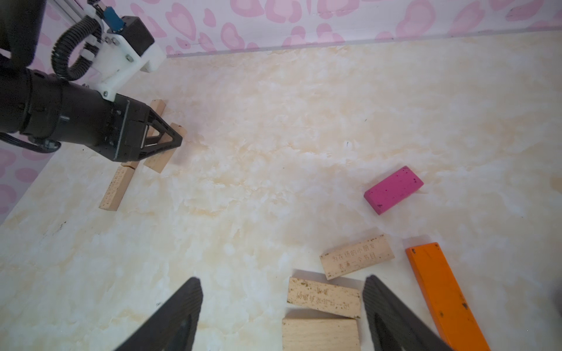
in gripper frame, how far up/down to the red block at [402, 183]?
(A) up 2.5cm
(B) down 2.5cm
B
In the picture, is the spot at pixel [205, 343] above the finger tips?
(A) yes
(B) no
B
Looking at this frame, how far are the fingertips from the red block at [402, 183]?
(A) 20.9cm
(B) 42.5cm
A
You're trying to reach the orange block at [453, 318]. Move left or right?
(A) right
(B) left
A
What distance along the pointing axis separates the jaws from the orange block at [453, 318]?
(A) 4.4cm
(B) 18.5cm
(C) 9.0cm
A
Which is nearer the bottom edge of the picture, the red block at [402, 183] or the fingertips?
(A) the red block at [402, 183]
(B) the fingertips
B
